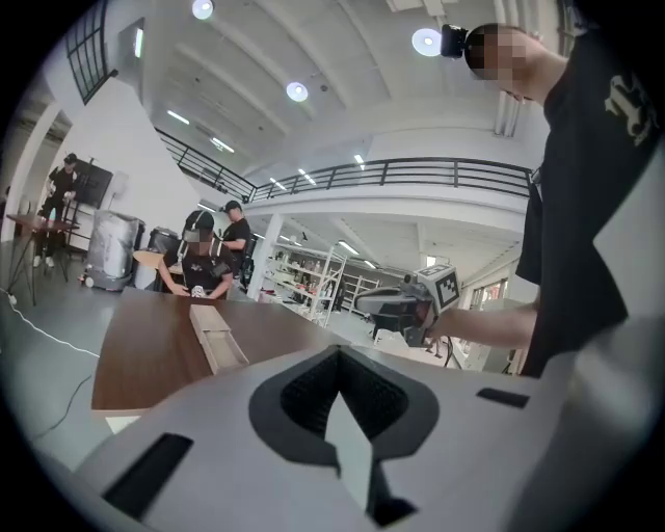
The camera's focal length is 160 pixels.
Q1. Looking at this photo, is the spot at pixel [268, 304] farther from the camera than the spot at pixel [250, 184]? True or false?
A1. False.

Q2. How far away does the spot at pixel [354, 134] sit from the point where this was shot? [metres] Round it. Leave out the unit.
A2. 3.5

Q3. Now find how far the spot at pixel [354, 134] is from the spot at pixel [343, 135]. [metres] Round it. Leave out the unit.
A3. 0.4

